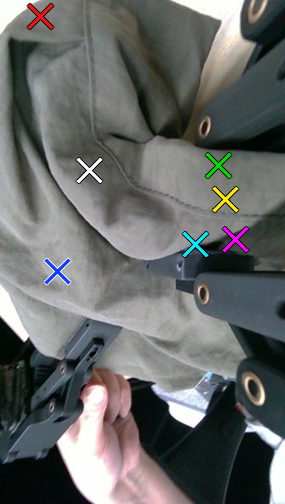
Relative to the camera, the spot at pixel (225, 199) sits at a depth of 7.4 cm.
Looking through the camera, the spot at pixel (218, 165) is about 7.0 cm away.
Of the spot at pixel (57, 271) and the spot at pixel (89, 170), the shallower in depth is the spot at pixel (89, 170).
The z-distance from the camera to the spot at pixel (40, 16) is 7.7 cm.
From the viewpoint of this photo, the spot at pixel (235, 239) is 8.3 cm away.
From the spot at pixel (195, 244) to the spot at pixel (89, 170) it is 4.2 cm.
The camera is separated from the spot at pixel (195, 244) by 8.5 cm.
